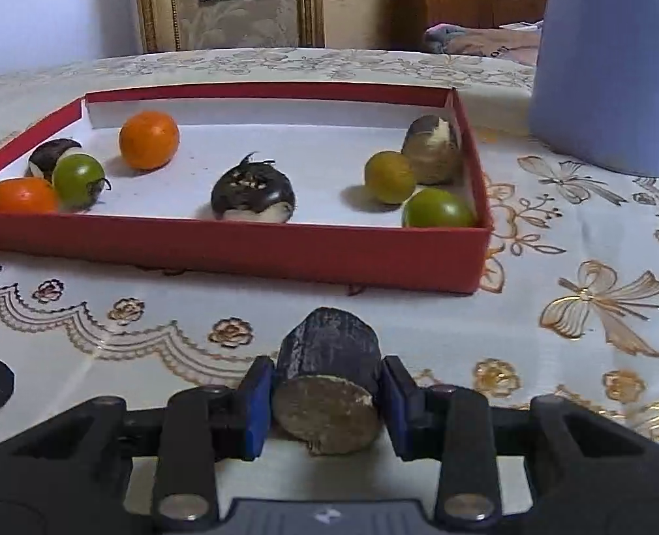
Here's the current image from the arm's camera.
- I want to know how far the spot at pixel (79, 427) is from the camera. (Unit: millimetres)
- The camera is 79 mm from the spot at pixel (79, 427).
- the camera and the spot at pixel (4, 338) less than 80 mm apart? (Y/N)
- N
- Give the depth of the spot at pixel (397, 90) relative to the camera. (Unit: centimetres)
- 33.4 cm.
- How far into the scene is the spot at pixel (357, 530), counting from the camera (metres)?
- The spot at pixel (357, 530) sits about 0.054 m away.
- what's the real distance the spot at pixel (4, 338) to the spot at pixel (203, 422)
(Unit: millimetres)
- Best guess: 166 mm.
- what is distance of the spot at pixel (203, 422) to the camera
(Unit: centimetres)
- Around 8.3 cm.
